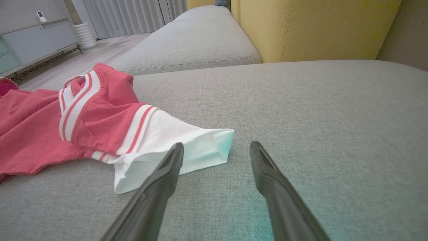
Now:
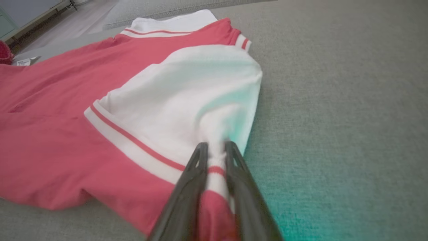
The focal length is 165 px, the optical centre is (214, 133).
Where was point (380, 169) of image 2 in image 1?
[365, 216]
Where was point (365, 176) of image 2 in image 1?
[354, 223]
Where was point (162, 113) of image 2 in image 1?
hidden
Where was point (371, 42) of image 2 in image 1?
[345, 103]
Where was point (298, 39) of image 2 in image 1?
[285, 100]
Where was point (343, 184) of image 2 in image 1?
[336, 231]
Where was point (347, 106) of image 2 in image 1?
[331, 159]
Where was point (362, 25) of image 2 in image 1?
[336, 88]
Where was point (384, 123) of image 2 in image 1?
[364, 174]
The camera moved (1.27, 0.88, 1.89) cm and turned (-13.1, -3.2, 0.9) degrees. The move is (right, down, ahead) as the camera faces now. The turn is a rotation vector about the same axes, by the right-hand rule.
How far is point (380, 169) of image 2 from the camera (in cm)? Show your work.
In image 1: (365, 216)
Lens distortion: too large to triangulate
Depth by eye ≈ 9.8 cm
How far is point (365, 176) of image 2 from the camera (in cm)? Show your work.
In image 1: (354, 223)
Lens distortion: too large to triangulate
Depth by eye ≈ 9.8 cm
